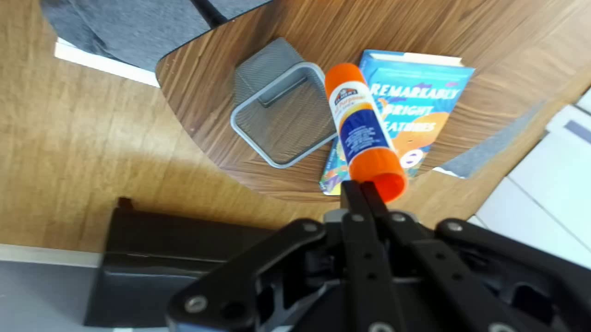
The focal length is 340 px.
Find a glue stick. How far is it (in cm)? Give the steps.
Position in the image: (362, 125)
Edges: (340, 143), (381, 125)
Size in the image = √((381 − 340)² + (143 − 125)²) = 45 px
True size ≈ 2.4 cm
Distance from the camera = focal length × true size ÷ size in the image = 340 × 2.4 ÷ 45 = 18.1 cm
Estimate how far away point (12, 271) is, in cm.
163.2
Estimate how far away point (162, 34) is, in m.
0.843
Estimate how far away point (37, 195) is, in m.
1.571
